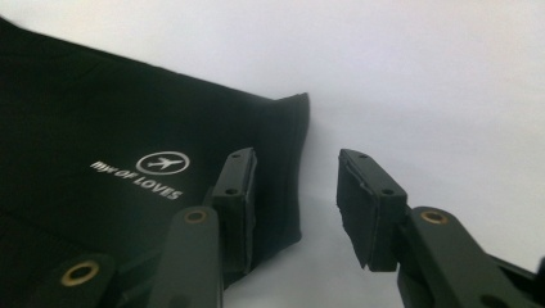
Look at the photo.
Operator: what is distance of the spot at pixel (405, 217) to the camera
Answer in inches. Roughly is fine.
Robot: 3 in
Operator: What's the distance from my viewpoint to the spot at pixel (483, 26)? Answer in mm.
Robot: 187 mm
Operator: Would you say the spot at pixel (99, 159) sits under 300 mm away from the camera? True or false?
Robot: true
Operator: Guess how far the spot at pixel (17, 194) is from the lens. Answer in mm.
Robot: 127 mm
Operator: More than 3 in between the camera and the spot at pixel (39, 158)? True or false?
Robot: true
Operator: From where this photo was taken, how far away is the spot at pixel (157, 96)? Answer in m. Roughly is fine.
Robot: 0.17 m
